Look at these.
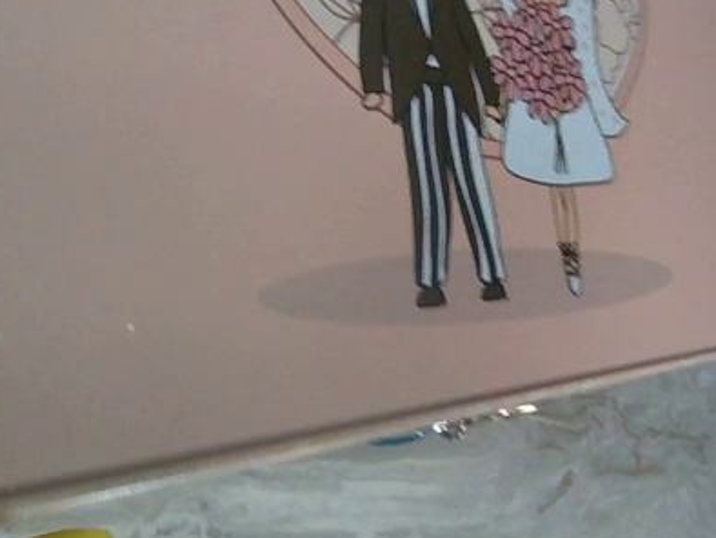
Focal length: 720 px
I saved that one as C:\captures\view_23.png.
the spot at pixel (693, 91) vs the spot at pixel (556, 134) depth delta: 36 mm
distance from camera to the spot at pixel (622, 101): 159 mm
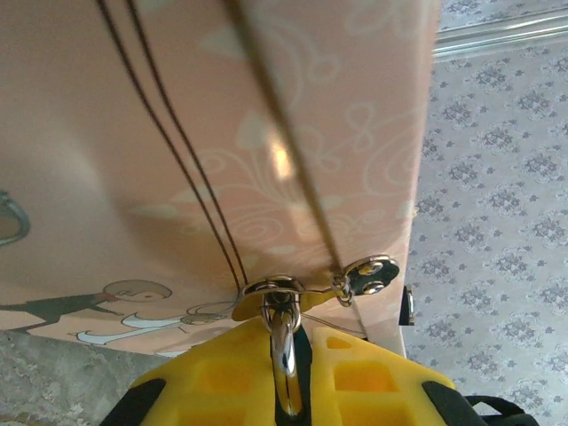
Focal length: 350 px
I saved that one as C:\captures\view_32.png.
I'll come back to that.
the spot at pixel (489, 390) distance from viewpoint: 619 mm
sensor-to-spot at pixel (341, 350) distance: 74 mm
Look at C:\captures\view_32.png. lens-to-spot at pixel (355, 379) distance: 68 mm
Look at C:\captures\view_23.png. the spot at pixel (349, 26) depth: 116 mm
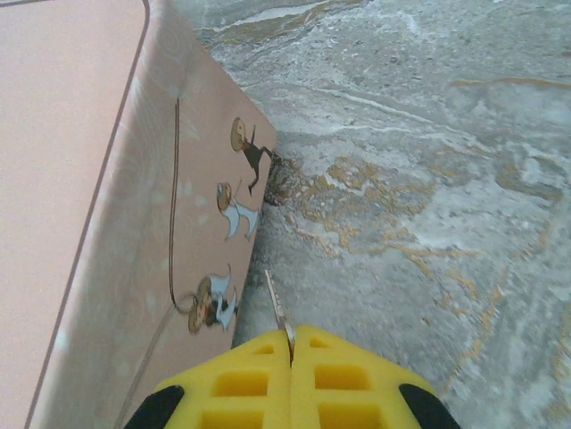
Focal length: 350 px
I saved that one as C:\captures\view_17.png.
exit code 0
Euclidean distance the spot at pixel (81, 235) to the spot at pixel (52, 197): 15 mm
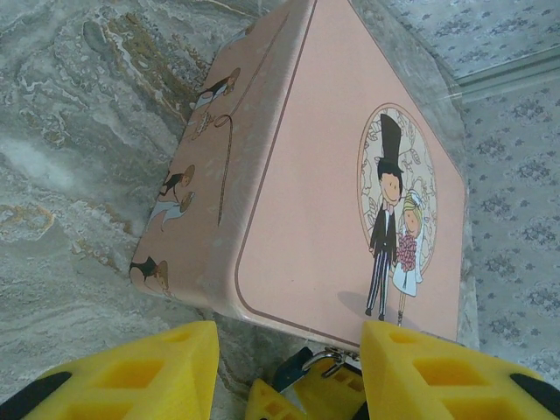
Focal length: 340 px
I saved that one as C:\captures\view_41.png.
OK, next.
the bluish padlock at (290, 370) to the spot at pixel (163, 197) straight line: 147 mm
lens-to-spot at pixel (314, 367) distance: 238 mm
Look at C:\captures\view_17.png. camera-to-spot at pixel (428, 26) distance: 174 mm
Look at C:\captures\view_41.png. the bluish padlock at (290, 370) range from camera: 237 mm
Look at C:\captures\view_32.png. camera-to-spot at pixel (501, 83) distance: 644 mm
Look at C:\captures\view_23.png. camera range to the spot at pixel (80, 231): 87 mm
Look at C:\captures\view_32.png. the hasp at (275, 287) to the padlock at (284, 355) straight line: 14 mm
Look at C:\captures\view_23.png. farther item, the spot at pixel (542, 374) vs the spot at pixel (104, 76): the spot at pixel (542, 374)
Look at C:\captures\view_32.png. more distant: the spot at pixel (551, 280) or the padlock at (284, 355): the spot at pixel (551, 280)
